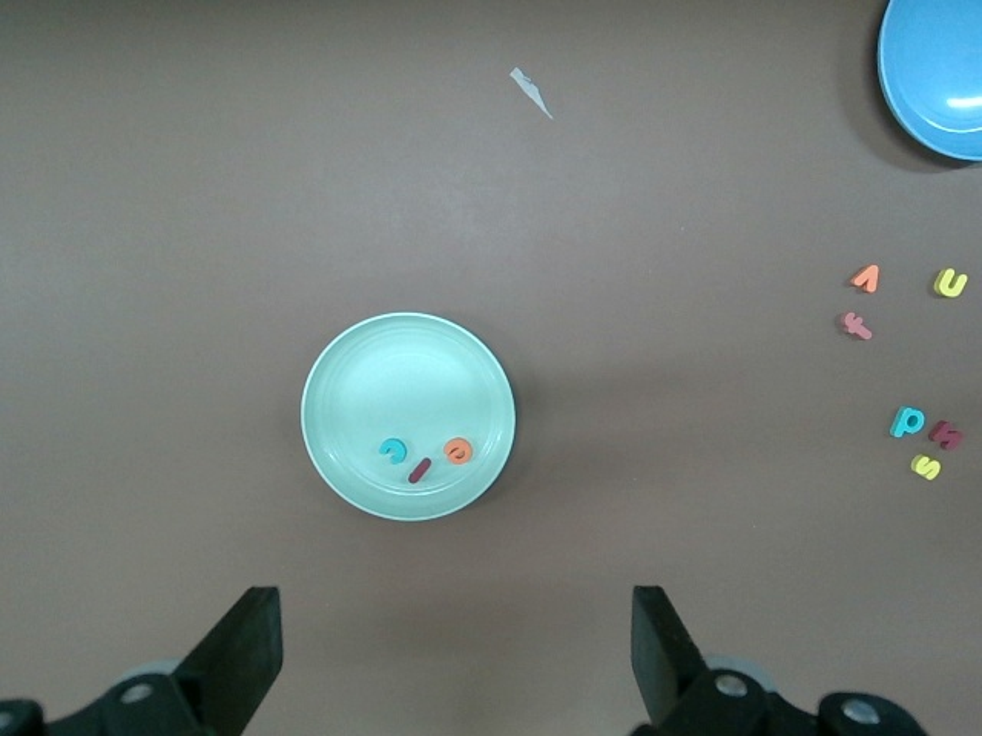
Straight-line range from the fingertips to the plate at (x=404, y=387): 412 millimeters.
